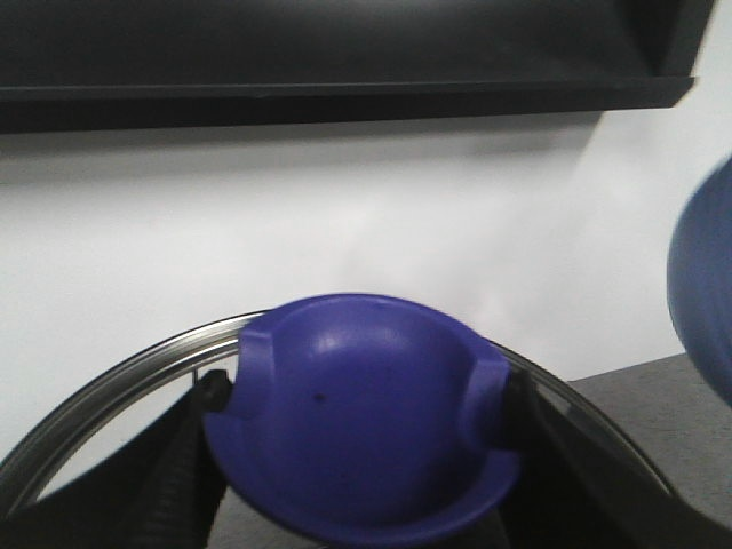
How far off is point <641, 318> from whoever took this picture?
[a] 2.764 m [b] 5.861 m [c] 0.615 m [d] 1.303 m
c

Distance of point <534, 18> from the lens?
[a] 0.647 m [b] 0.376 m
b

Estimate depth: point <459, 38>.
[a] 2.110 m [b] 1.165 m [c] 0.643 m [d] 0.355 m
d

